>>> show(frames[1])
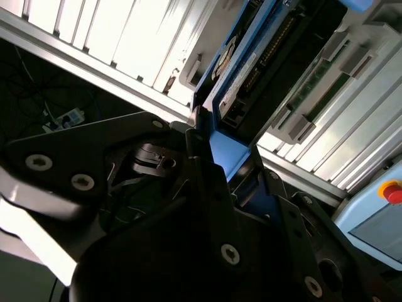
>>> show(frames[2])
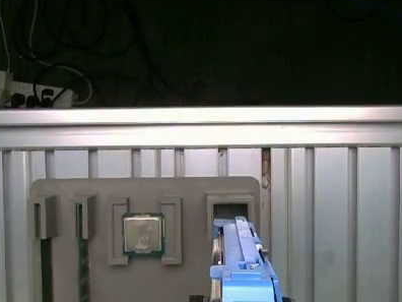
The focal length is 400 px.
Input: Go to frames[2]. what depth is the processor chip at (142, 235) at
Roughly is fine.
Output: 35 centimeters
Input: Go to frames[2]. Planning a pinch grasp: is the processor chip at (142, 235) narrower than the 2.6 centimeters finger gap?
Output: no
